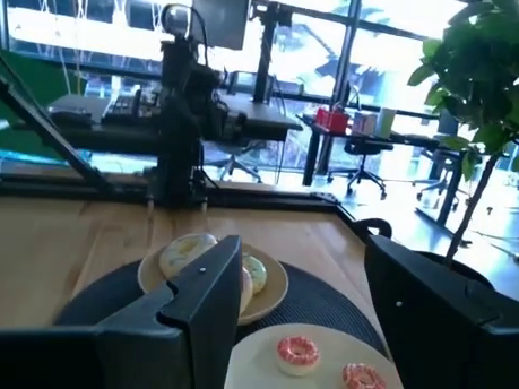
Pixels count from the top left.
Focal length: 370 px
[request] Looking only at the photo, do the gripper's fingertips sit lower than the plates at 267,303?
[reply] no
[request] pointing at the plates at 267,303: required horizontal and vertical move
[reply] 20 millimeters to the left and 249 millimeters down
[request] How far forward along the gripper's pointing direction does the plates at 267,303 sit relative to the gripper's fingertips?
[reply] 293 millimeters
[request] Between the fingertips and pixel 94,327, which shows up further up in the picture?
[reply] the fingertips
